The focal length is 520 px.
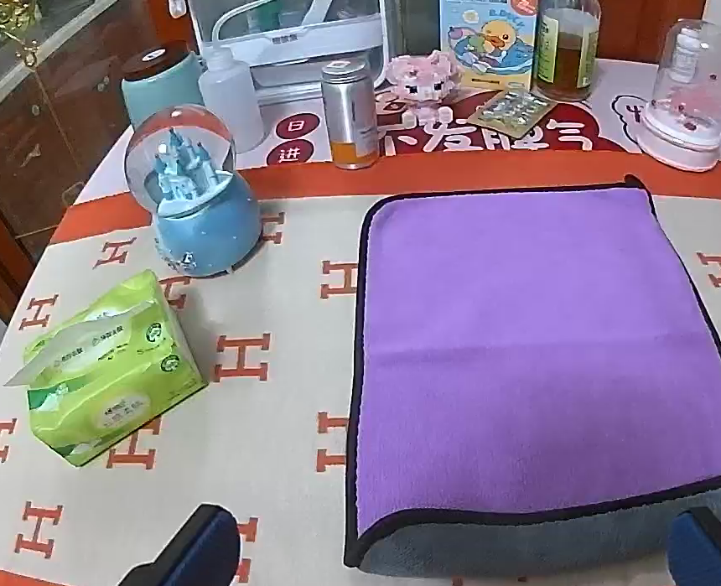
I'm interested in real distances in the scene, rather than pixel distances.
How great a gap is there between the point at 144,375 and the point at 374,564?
200 mm

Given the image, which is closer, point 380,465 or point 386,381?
point 380,465

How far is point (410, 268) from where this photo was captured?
0.428m

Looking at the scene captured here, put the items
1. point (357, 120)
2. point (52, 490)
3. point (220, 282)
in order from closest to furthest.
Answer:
1. point (52, 490)
2. point (220, 282)
3. point (357, 120)

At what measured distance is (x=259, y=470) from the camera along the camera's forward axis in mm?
333

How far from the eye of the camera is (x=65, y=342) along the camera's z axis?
33.8cm

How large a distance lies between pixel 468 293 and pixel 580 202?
16.2cm

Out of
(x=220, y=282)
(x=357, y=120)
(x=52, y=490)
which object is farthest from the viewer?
(x=357, y=120)

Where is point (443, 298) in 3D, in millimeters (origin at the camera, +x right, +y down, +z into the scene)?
(65, 4, 402)

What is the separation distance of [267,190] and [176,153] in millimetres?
146

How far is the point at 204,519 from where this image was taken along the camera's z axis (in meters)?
0.099

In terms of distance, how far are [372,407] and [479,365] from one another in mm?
81

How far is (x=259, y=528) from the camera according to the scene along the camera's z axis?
1.004 ft

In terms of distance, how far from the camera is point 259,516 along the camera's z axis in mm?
311

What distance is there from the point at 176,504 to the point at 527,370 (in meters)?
0.267

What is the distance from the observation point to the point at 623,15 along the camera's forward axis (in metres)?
0.670

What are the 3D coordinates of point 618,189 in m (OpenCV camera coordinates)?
(0.251, -0.111, 0.463)

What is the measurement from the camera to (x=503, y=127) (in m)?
0.566

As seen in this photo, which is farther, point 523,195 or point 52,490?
point 523,195

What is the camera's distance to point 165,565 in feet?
0.273

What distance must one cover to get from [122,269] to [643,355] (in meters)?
0.489

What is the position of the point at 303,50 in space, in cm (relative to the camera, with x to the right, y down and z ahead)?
(-8.0, -30.6, 60.1)

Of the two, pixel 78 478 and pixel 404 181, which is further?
pixel 404 181
